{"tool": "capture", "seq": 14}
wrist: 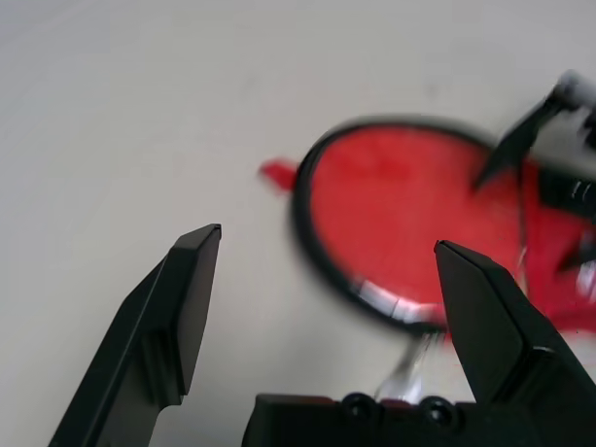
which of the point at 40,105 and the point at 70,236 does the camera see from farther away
The point at 40,105

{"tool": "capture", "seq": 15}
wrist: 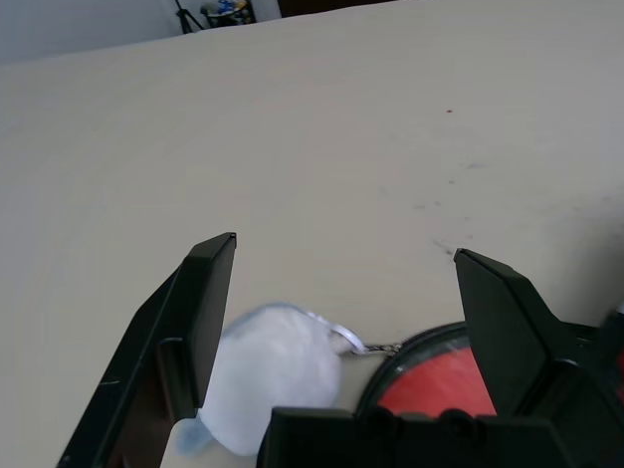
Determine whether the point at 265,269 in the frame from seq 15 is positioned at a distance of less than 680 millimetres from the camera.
Yes

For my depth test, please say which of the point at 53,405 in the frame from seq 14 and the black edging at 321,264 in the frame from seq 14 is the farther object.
The black edging at 321,264 in the frame from seq 14

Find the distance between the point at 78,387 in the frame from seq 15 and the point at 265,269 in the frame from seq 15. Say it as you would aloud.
One hundred seventy millimetres

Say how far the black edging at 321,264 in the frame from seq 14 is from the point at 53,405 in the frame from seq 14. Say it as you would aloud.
One hundred forty-eight millimetres

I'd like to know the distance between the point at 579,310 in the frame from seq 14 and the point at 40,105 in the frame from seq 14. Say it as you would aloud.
Three hundred eighty-three millimetres

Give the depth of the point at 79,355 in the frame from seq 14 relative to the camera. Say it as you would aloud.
One hundred eighty-seven millimetres

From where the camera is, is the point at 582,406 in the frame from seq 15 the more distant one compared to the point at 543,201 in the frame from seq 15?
No

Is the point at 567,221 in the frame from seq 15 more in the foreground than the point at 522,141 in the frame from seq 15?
Yes

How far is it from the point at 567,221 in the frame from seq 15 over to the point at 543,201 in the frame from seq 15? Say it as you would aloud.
Twenty-five millimetres

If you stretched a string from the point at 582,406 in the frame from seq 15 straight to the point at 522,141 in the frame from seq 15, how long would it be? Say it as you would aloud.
Three hundred forty millimetres

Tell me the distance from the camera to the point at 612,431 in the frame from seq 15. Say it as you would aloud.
Sixty-eight millimetres

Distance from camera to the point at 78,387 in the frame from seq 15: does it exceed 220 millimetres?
Yes

